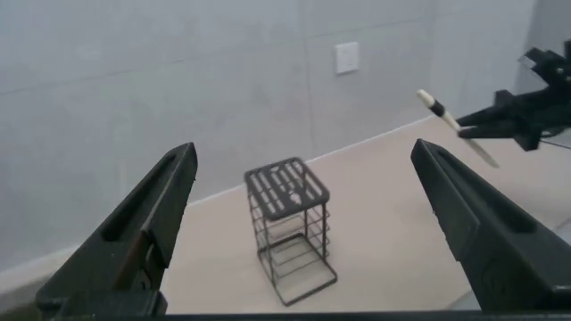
Camera distance of the point at (103, 86)?
A) 12.7 in
B) 25.1 in
-> B
Is the camera closer to the point at (429, 67) than to the point at (104, 82)?
A) No
B) Yes
-> A
Give me the range from the camera to the rack @ (290, 226).
A) 137.2 in
B) 63.0 in
C) 13.3 in
D) 29.0 in
-> D
Find the depth of the point at (194, 39).
A) 27.2 in
B) 52.2 in
-> A
In this photo, does the point at (65, 250) lie less than 15 in from the point the shot was taken from?
A) Yes
B) No
-> B
distance from the point at (104, 82) to the rack @ (290, 226)?
A) 3.7 in
B) 11.9 in
C) 21.3 in
D) 6.7 in
-> C
How far from the point at (194, 39) is the point at (429, 67)?
A) 19.3 in
B) 36.4 in
-> B
